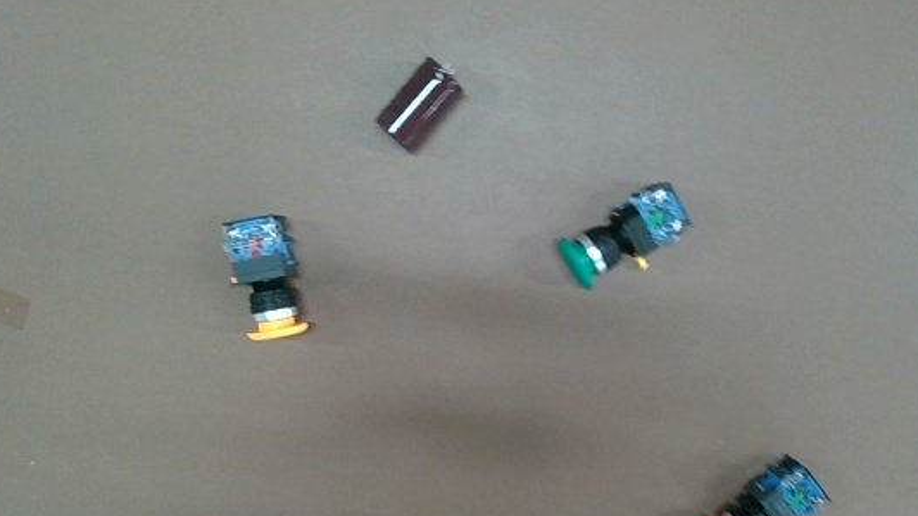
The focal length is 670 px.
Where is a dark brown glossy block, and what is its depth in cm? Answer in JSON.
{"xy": [409, 118], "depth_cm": 40.7}
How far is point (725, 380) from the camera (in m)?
0.470
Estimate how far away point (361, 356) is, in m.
0.467
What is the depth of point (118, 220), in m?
0.446
